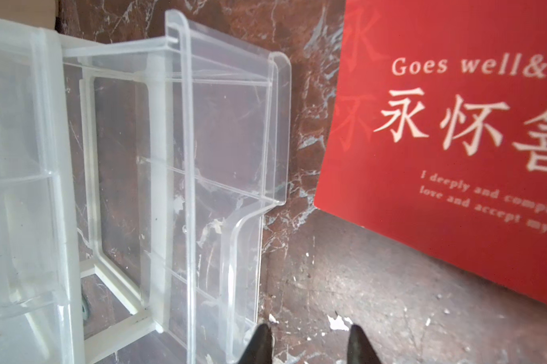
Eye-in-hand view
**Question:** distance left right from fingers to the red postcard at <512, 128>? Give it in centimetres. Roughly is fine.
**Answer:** right 7

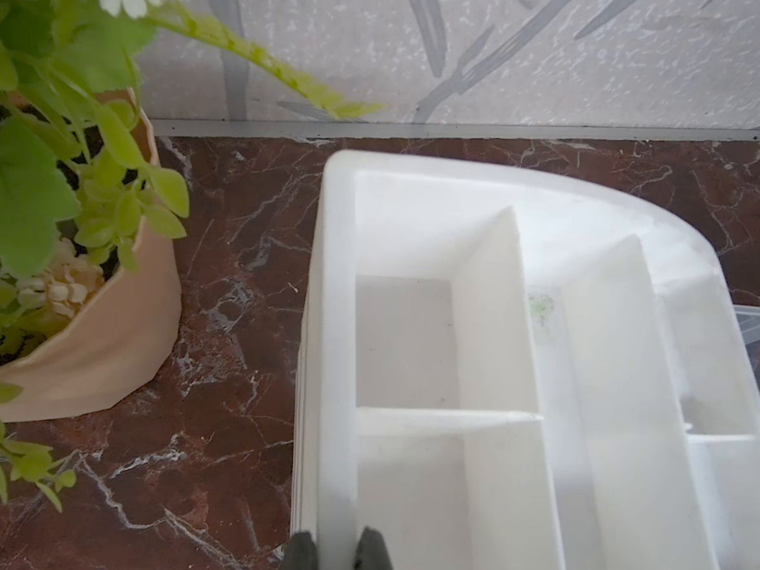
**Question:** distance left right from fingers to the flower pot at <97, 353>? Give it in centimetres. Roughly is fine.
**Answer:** left 12

